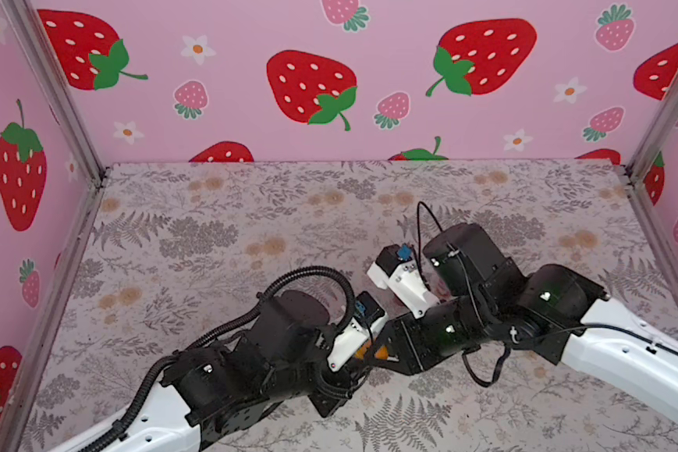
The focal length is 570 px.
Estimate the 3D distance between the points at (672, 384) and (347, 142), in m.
0.85
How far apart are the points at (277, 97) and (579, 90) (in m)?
0.60
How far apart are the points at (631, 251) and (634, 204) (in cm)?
15.6
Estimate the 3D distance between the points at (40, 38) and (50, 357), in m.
0.56
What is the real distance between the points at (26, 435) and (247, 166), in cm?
65.0
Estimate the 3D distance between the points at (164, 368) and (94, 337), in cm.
51.4
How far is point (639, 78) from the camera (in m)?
1.10
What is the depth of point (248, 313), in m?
0.59
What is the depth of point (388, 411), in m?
0.90
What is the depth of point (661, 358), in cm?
47.4
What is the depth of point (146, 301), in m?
1.03
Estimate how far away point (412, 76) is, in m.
1.11
